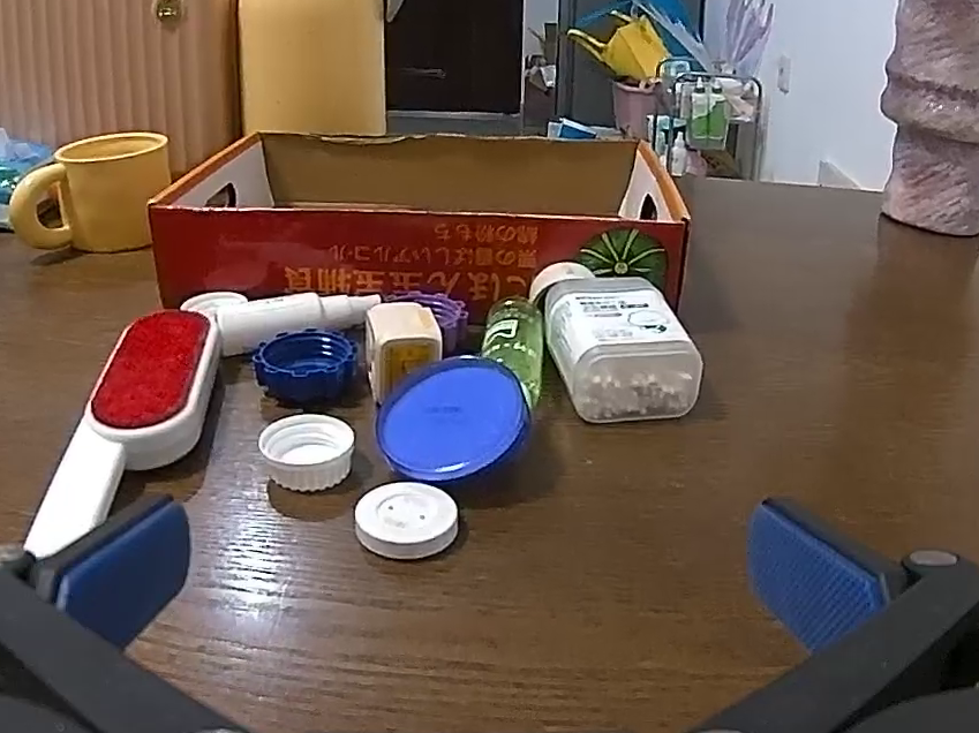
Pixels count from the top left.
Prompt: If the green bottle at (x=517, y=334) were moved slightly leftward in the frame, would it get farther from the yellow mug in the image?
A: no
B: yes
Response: A

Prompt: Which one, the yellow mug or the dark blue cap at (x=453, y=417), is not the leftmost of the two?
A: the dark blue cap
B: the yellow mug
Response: A

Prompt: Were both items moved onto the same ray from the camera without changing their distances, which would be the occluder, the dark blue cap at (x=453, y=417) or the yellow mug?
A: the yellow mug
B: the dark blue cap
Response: B

